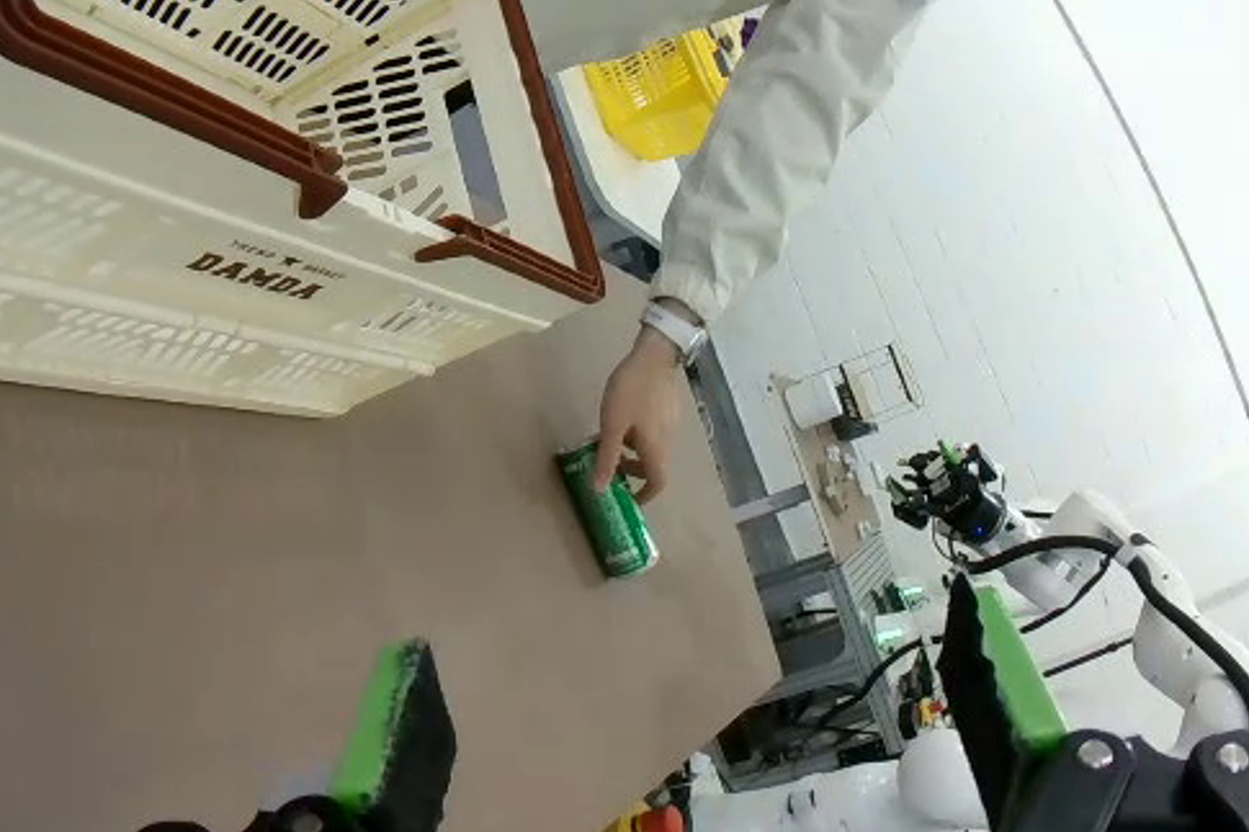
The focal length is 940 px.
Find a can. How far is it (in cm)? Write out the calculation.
Position in the image: (609, 511)
Opposite edges: (580, 447), (635, 575)
Size in the image = √((635 - 580)² + (575 - 447)²) = 139 px
Physical size ≈ 12.9 cm
Depth = focal length × physical size / size in the image = 940 × 12.9 / 139 = 87.2 cm
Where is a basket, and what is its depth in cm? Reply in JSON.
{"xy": [132, 233], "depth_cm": 29.3}
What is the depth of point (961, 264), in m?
4.239
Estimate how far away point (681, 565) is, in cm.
105.8
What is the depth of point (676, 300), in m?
0.863
